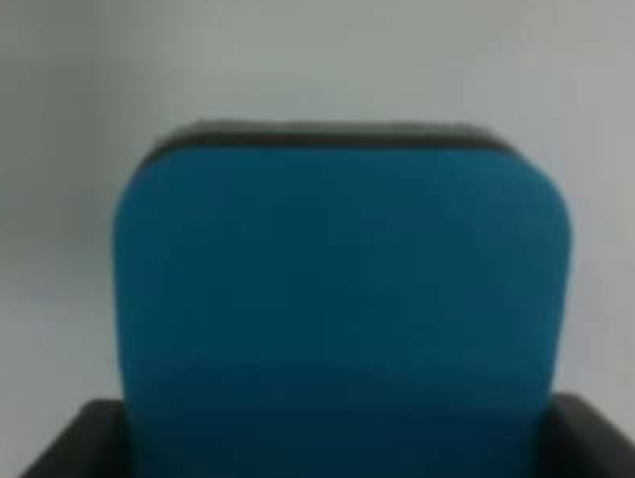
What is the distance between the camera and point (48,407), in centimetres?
26 centimetres
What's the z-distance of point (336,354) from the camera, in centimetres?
12 centimetres
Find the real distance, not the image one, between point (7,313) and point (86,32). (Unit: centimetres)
8 centimetres
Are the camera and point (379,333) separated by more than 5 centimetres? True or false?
true
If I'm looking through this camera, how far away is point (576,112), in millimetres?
233 millimetres
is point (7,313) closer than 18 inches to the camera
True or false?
true
